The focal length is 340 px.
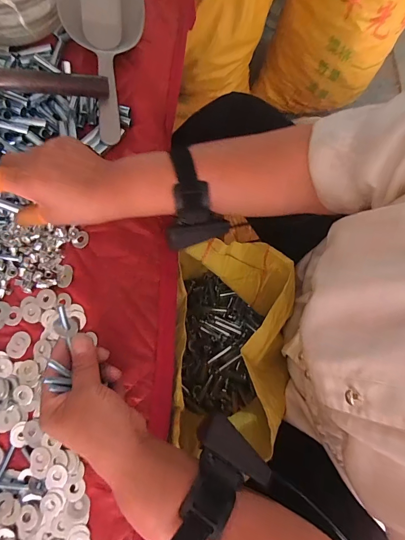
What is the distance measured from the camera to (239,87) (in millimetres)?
838

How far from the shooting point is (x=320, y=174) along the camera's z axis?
308mm

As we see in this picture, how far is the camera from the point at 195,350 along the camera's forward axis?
57.6 cm

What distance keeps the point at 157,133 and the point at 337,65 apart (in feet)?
1.891

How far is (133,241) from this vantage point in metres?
0.402

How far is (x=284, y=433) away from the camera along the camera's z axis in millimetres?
421

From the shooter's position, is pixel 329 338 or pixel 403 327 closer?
pixel 403 327

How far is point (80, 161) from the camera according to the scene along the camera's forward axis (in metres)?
0.321

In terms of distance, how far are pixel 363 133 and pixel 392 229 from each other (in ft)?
0.289

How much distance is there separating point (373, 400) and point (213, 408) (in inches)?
15.07

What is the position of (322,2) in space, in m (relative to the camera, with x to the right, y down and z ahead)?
(0.251, -0.563, 0.672)

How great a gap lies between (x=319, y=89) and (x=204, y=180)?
699 millimetres

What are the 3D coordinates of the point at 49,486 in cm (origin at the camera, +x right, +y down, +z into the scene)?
(-15.4, 21.5, 35.2)

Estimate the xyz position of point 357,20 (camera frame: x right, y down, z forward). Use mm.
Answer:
(324, -524, 676)

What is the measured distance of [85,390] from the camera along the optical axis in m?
0.291

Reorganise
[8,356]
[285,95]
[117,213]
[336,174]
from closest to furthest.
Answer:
[336,174]
[117,213]
[8,356]
[285,95]

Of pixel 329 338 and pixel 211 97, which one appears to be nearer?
pixel 329 338

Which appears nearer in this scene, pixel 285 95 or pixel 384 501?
pixel 384 501

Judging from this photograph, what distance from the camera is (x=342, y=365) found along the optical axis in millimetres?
262

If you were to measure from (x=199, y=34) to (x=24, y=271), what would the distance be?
591 millimetres

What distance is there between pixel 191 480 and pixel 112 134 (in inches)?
15.29

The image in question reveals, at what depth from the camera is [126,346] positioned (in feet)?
1.235

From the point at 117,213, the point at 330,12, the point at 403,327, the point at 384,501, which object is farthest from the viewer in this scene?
the point at 330,12
